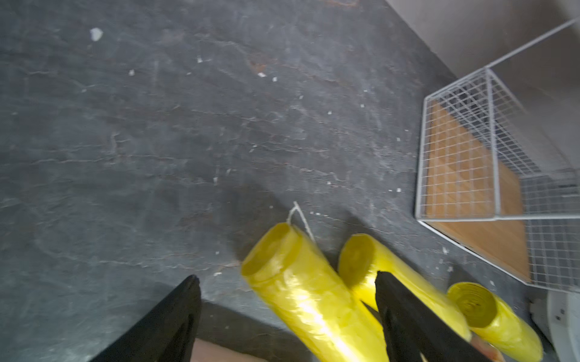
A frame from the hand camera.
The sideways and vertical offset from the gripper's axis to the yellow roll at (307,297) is 1 centimeter to the right and 4 centimeters down.
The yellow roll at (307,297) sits 5 centimeters from the gripper's fingertips.
